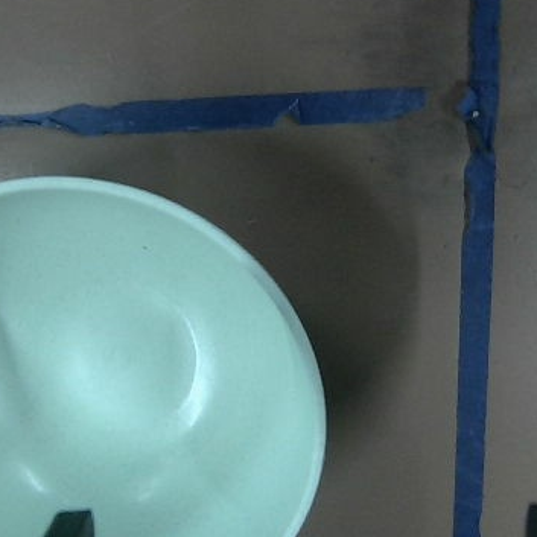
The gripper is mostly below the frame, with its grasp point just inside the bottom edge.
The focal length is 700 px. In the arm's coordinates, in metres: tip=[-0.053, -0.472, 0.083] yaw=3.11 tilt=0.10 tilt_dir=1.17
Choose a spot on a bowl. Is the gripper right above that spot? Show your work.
Bowl: at (57, 344)
Spot straight below the gripper: (303, 467)
Offset right in the image ~ -0.082 m
Offset up in the image ~ 0.020 m
Image right, in the arm's axes = (cos(yaw), sin(yaw)) = (cos(3.11), sin(3.11)) = (-1.000, 0.032)
Image up, in the arm's axes = (-sin(yaw), cos(yaw)) = (-0.032, -1.000)
Move = offset right * image right + offset up * image up = -0.082 * (-1.000, 0.032) + 0.020 * (-0.032, -1.000) = (0.081, -0.023) m
Target = tip + move = (-0.053, -0.472) + (0.081, -0.023) = (0.028, -0.495) m
Distance to move = sqrt(0.081**2 + (-0.023)**2) = 0.084 m
Lined up (within 0.02 m)? 0.084 >= 0.02, so no
